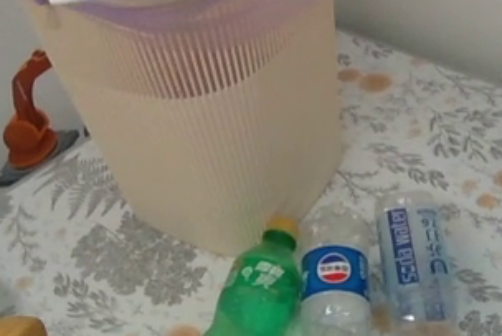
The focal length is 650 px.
> Pushing the blue-capped bottle at (336, 237) rightward: does that bring it nearer the image centre?
No
> If the blue-capped bottle at (336, 237) were dragged vertically to the bottom of the photo, would the bottom-left quarter contain it?
No
